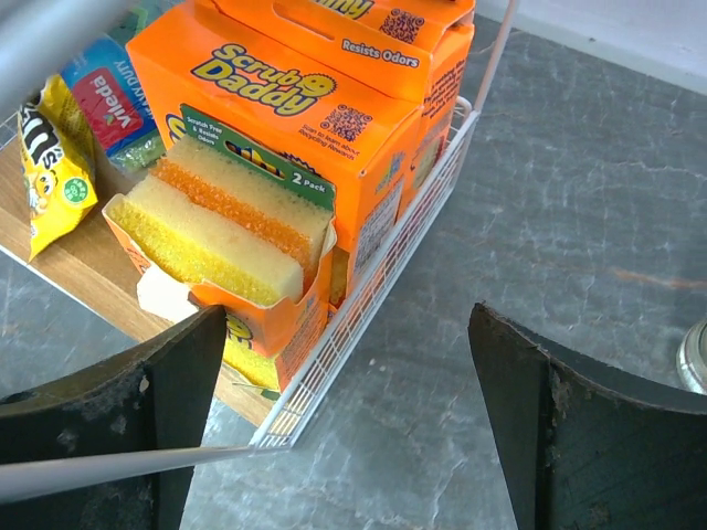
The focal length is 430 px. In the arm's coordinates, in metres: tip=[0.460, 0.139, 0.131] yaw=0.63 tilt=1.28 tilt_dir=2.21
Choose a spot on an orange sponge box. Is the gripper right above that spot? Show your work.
Orange sponge box: at (351, 133)
Spot straight below the gripper: (353, 372)
Gap right in the image ≈ 0.004 m
Gap up in the image ≈ 0.046 m
Image right, in the arm's axes = (cos(yaw), sin(yaw)) = (cos(0.63), sin(0.63)) = (0.808, 0.589)
Image up, in the arm's axes = (-sin(yaw), cos(yaw)) = (-0.589, 0.808)
Move = gap right × image right + gap up × image up = 0.004 × (0.808, 0.589) + 0.046 × (-0.589, 0.808) = (-0.024, 0.040) m
Target = tip + move = (0.460, 0.139) + (-0.024, 0.040) = (0.436, 0.179) m
Length of the move = √((-0.024)² + 0.040²) = 0.047 m
Lined up (within 0.02 m)? 0.047 ≥ 0.02, so no
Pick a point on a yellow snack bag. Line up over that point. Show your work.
Yellow snack bag: at (52, 126)
Spot straight below the gripper: (353, 372)
Gap right in the image ≈ -0.188 m
Gap up in the image ≈ 0.147 m
Image right, in the arm's axes = (cos(yaw), sin(yaw)) = (cos(0.63), sin(0.63)) = (0.808, 0.589)
Image up, in the arm's axes = (-sin(yaw), cos(yaw)) = (-0.589, 0.808)
Move = gap right × image right + gap up × image up = -0.188 × (0.808, 0.589) + 0.147 × (-0.589, 0.808) = (-0.238, 0.008) m
Target = tip + move = (0.460, 0.139) + (-0.238, 0.008) = (0.222, 0.147) m
Length of the move = √((-0.238)² + 0.008²) = 0.238 m
Lined up before the move (within 0.02 m)? 0.238 ≥ 0.02, so no
